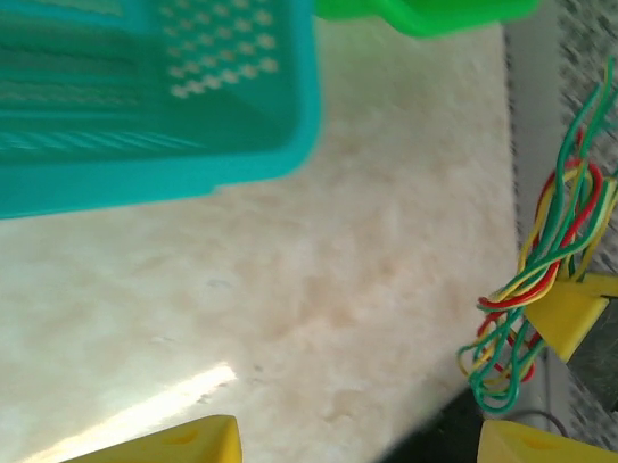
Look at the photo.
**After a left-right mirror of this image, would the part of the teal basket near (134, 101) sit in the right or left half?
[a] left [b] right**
b

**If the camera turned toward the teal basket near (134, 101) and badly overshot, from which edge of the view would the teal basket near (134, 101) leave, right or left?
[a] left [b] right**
b

